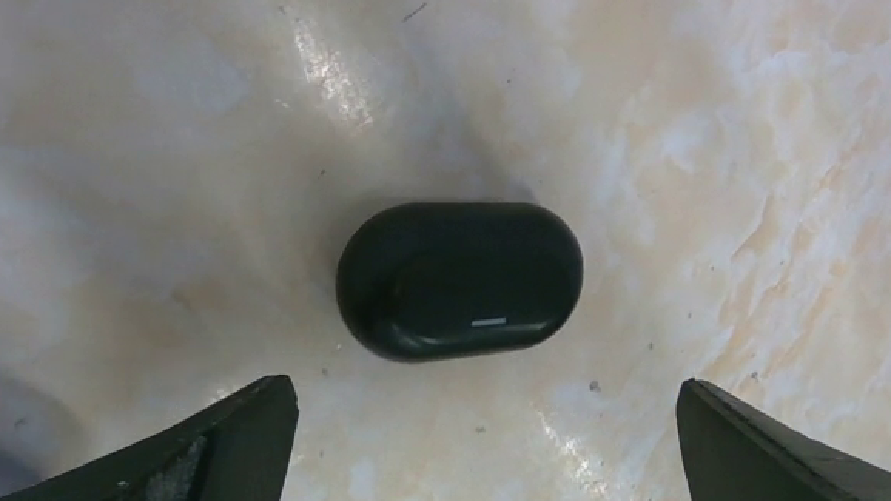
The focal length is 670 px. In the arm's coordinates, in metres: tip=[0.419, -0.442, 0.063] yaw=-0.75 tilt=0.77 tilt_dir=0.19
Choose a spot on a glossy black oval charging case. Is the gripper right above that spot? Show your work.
Glossy black oval charging case: pixel (458, 281)
Where the gripper would land: (443, 372)
Error right in the picture ≈ 0.002 m
Error up in the picture ≈ 0.023 m
Picture right, in the arm's axes = (cos(yaw), sin(yaw)) = (cos(-0.75), sin(-0.75)) = (0.732, -0.682)
Picture up, in the arm's axes = (-sin(yaw), cos(yaw)) = (0.682, 0.732)
Move = error right × picture right + error up × picture up = 0.002 × (0.732, -0.682) + 0.023 × (0.682, 0.732) = (0.017, 0.015) m
Target = tip + move = (0.419, -0.442) + (0.017, 0.015) = (0.436, -0.427) m
Length of the move = √(0.017² + 0.015²) = 0.023 m
Lined up (within 0.02 m)? 0.023 ≥ 0.02, so no
